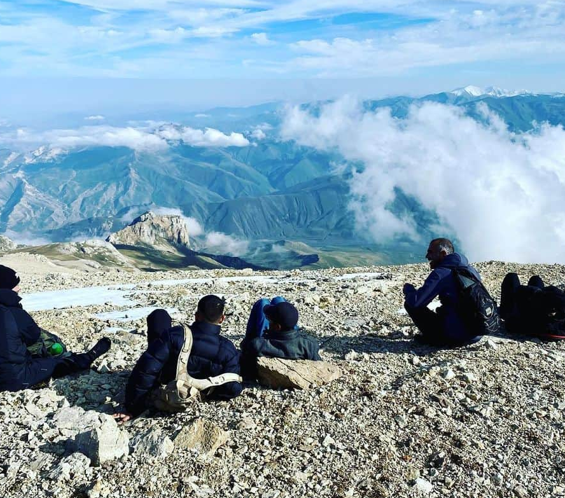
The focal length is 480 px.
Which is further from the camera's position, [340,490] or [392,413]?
[392,413]

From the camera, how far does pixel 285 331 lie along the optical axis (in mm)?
8189

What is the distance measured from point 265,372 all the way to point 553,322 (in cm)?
644

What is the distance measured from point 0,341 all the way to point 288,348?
4686 mm

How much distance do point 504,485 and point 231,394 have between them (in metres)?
3.87

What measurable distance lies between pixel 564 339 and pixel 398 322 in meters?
3.71

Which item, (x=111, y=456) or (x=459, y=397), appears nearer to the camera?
(x=111, y=456)

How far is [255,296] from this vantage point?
17018mm

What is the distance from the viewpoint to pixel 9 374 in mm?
7625

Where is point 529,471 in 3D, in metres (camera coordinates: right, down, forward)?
(2.85, 2.57, 5.60)

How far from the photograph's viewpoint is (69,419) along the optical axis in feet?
22.5

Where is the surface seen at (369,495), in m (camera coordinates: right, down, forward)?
(0.94, 2.67, 5.16)

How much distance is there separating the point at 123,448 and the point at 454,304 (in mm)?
6530

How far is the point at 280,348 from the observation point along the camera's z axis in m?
8.17

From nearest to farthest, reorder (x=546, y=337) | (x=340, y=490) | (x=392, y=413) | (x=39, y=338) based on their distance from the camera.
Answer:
(x=340, y=490), (x=392, y=413), (x=39, y=338), (x=546, y=337)

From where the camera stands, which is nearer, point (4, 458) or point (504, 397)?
point (4, 458)

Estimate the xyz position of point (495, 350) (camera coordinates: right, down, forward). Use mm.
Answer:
(4169, 1998, 9553)

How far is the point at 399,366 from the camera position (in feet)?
29.4

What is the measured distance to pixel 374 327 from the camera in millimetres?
11933

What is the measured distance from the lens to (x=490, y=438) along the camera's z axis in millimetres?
6269

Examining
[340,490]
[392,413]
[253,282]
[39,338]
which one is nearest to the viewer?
[340,490]

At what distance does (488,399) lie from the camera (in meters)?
7.37

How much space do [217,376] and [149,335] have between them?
1.23 m
